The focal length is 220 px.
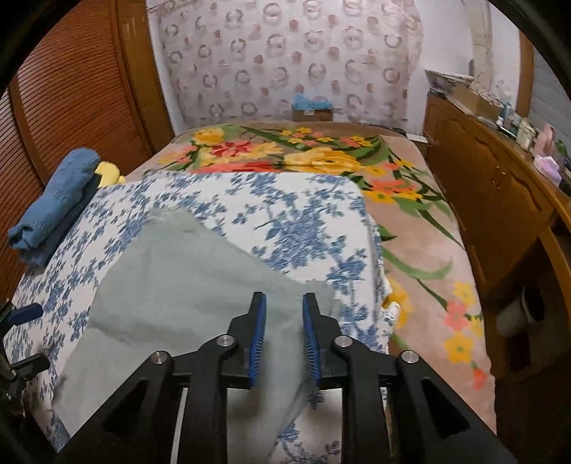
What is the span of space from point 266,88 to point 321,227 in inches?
73.01

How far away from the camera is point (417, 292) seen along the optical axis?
40.7cm

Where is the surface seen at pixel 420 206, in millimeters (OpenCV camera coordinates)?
(438, -125, 600)

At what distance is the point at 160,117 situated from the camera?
61.57 inches

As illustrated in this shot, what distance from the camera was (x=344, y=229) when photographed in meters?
0.244

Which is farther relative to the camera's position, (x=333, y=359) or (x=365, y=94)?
(x=365, y=94)

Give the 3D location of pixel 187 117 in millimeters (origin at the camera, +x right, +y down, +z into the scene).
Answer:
(-920, -1265, 1831)

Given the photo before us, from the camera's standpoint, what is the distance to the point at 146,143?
1057mm

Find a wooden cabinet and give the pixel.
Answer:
(492,199)

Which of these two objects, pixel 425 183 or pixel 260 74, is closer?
pixel 425 183

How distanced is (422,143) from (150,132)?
2.006 m

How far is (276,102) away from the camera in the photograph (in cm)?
165.0

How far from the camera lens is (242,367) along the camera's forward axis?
0.223 ft

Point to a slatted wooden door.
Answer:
(53,99)

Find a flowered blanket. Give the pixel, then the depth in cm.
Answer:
(321,156), 86.3 cm

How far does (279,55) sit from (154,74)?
110.8cm

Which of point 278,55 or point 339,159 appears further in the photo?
point 278,55

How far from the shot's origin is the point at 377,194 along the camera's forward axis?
650mm

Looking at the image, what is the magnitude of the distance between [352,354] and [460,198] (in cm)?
159.9

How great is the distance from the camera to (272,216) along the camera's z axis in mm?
260
